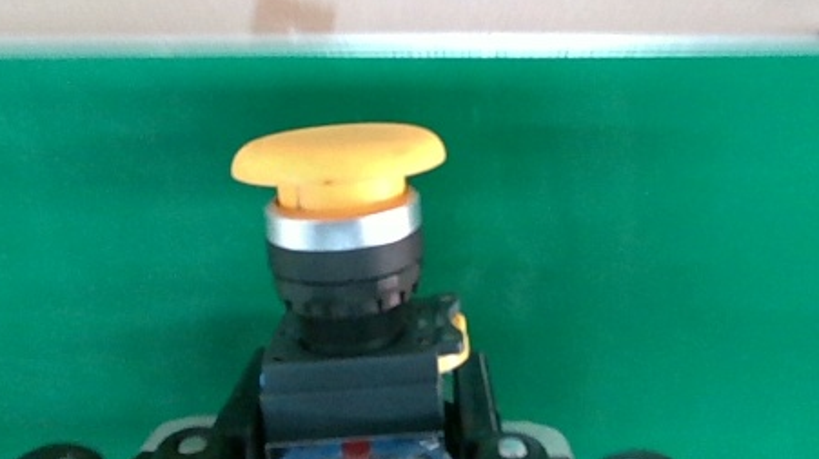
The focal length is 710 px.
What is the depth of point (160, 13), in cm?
25.4
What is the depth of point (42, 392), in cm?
20.4
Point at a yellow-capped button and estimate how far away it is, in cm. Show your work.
Position in the image: (333, 171)
Edge pixels: (231, 170), (424, 170)
Size in the image = 424 − 231 = 193 px
Real size ≈ 3.7 cm
Distance from the camera = focal length × real size / size in the image = 710 × 3.7 / 193 = 13.6 cm
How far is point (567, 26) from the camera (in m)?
0.251
